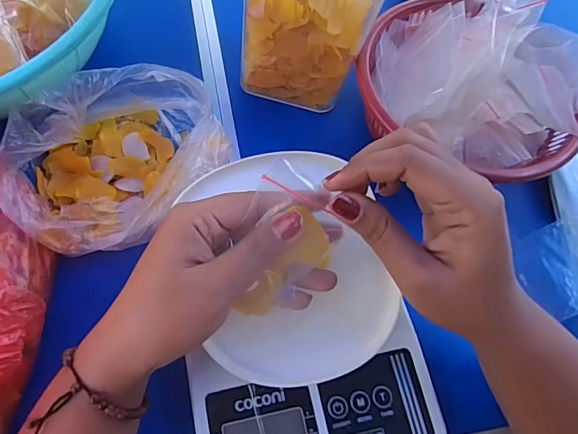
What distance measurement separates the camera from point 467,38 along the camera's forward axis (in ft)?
1.100

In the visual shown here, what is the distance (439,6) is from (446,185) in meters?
0.208

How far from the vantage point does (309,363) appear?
29.6cm

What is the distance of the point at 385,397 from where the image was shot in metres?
0.312

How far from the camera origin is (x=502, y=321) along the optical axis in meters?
0.248

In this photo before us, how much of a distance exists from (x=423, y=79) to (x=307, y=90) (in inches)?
3.86

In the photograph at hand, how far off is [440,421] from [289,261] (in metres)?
0.156

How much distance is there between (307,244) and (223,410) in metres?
0.129

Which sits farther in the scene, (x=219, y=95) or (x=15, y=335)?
(x=219, y=95)

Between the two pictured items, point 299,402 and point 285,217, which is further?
point 299,402

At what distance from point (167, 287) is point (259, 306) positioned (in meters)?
0.061

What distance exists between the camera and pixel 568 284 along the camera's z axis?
1.158 ft

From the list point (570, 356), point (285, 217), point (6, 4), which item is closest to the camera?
point (285, 217)

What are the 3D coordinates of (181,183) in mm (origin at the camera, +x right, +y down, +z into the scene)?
(-83, -27, 315)

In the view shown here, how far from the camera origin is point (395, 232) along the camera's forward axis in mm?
234

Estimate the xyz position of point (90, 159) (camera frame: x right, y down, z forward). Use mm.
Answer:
(-173, -50, 347)

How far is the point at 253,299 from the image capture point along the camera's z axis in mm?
261

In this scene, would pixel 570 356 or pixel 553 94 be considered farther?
pixel 553 94

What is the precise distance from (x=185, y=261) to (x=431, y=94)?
0.217 metres

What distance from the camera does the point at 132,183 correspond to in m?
0.351

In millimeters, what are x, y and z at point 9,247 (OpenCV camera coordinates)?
(-205, 22, 294)

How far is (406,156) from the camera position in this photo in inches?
8.72

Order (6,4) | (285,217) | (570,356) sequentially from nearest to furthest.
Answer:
(285,217) < (570,356) < (6,4)
